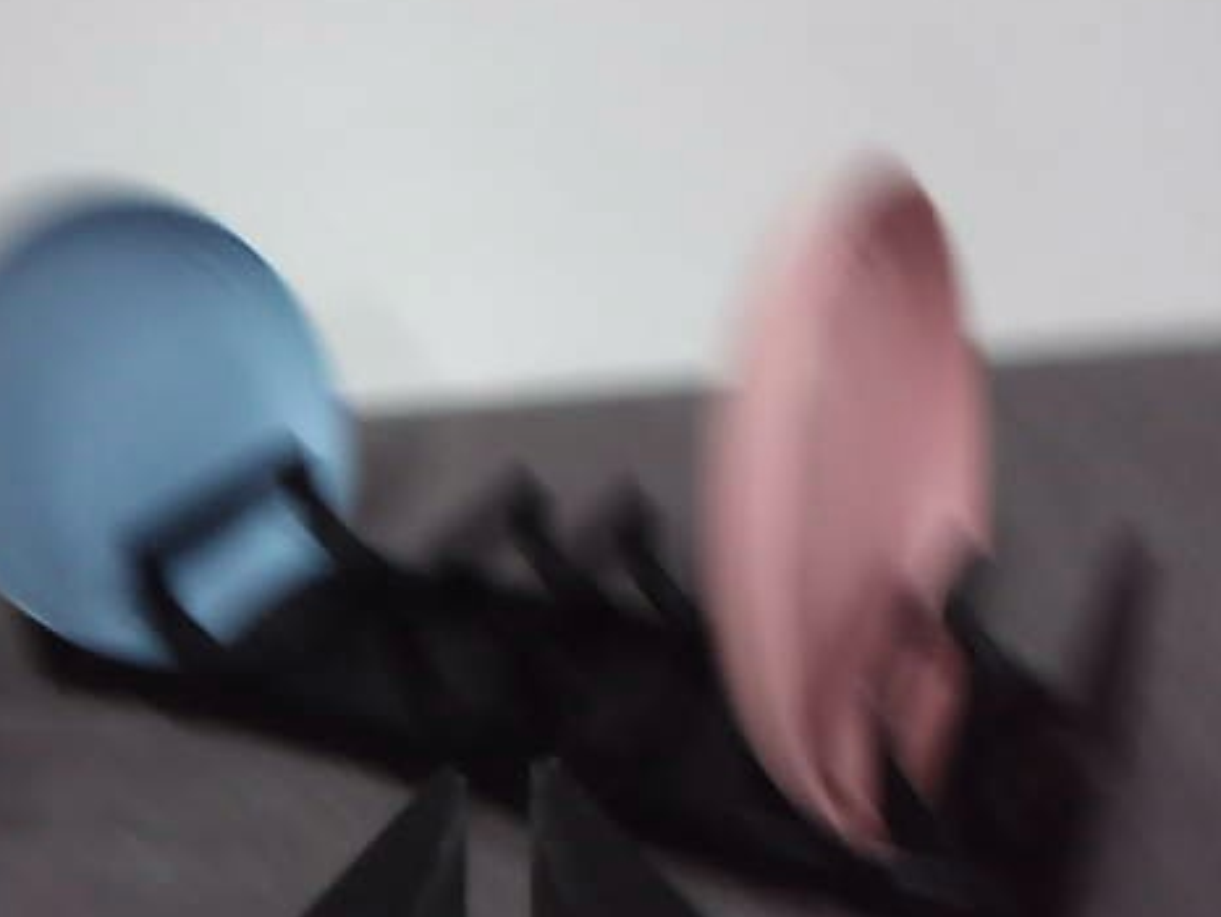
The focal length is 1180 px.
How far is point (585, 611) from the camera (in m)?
0.470
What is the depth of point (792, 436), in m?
0.258
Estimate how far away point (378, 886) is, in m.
0.097
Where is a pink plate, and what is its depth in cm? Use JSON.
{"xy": [847, 454], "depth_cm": 37.4}
